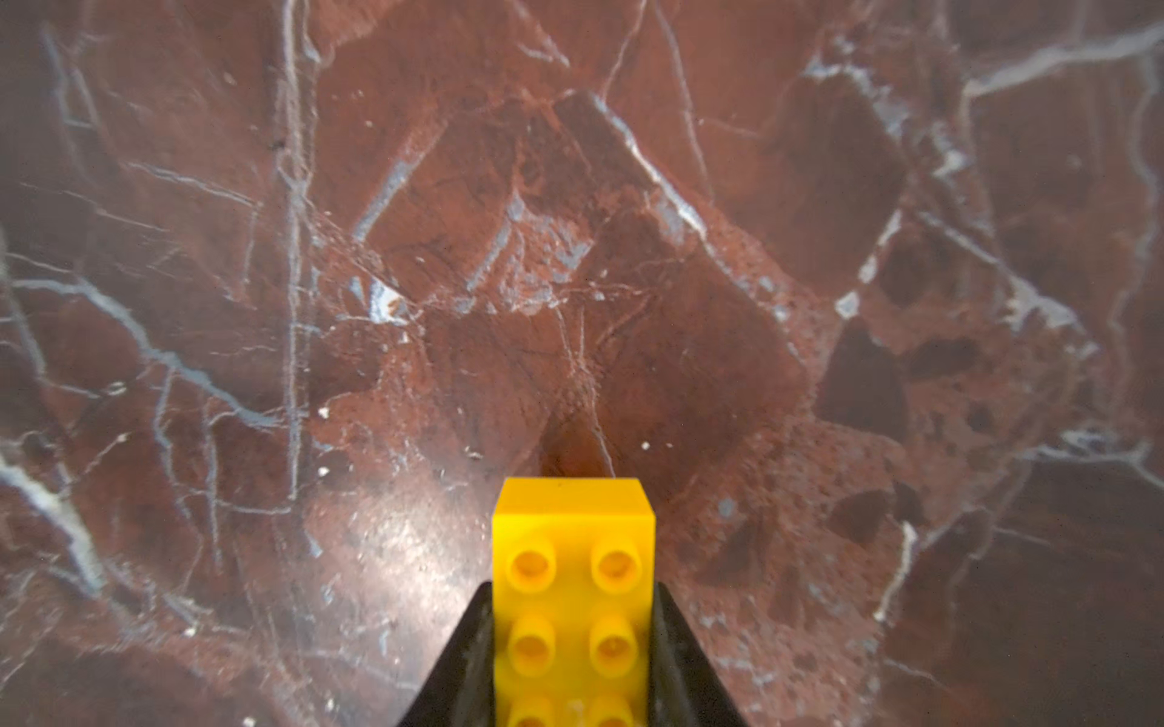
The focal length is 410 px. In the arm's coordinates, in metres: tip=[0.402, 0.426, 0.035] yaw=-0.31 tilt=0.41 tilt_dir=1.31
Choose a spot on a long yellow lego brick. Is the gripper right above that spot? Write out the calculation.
Long yellow lego brick: at (573, 566)
Where the gripper would land: (571, 600)
Error right in the picture ≈ 0.000 m
Error up in the picture ≈ 0.015 m
Picture right, in the arm's axes = (cos(yaw), sin(yaw)) = (cos(-0.31), sin(-0.31)) = (0.952, -0.305)
Picture up, in the arm's axes = (-sin(yaw), cos(yaw)) = (0.305, 0.952)
Move = error right × picture right + error up × picture up = 0.000 × (0.952, -0.305) + 0.015 × (0.305, 0.952) = (0.005, 0.014) m
New position = tip + move = (0.402, 0.426) + (0.005, 0.014) = (0.407, 0.440) m
Length of the move = √(0.005² + 0.014²) = 0.015 m
Lined up (within 0.02 m)? 0.015 < 0.02, so yes
